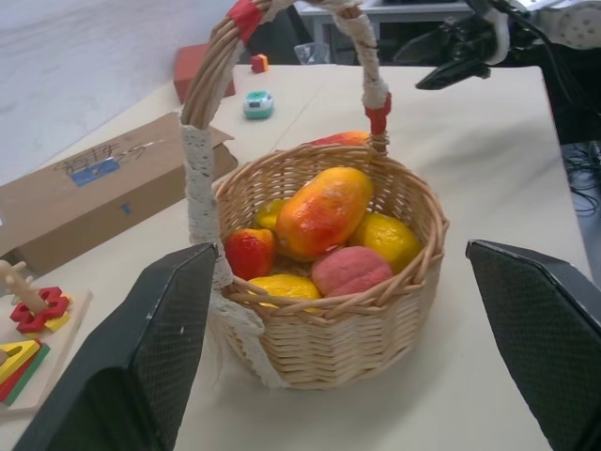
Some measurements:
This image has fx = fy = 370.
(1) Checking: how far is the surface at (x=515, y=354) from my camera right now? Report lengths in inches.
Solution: Somewhere near 3.2 in.
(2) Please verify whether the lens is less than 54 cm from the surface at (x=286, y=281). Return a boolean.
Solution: true
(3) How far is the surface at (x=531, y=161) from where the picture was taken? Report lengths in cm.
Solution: Looks like 46.8 cm.
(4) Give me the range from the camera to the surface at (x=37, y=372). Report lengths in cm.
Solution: The depth is 32.1 cm.
